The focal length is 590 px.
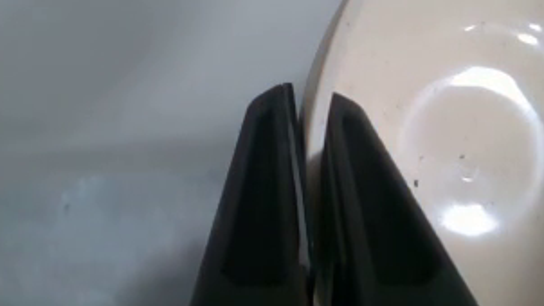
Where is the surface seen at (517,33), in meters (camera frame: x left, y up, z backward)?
(-0.069, 0.034, -0.165)

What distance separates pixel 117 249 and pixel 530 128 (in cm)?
67.1

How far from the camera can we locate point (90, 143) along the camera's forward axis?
1.906 feet

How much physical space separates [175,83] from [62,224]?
0.38 m

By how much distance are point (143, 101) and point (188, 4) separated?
0.532ft

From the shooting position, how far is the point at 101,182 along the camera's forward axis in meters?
0.79

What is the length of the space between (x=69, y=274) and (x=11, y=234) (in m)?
0.09

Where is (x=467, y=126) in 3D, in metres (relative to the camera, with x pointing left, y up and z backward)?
(-0.056, 0.008, -0.170)

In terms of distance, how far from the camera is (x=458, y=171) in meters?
0.17

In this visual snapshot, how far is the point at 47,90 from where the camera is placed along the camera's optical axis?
435mm

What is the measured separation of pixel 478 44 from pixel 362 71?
0.135 feet

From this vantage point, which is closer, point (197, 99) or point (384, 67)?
point (384, 67)

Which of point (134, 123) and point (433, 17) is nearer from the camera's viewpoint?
point (433, 17)

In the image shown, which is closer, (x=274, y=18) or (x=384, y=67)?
(x=384, y=67)

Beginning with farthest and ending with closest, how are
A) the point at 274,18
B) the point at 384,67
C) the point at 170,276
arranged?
1. the point at 170,276
2. the point at 274,18
3. the point at 384,67

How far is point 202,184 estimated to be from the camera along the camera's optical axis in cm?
82.0

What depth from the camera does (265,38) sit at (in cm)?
41.5

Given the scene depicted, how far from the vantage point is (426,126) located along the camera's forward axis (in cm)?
16.6

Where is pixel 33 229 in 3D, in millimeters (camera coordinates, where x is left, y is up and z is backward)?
(306, -98, -749)

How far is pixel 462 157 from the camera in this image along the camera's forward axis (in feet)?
0.56

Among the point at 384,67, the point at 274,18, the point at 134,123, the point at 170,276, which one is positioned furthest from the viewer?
the point at 170,276

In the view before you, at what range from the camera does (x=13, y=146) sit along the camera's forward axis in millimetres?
545

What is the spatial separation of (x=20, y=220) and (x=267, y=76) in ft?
1.44
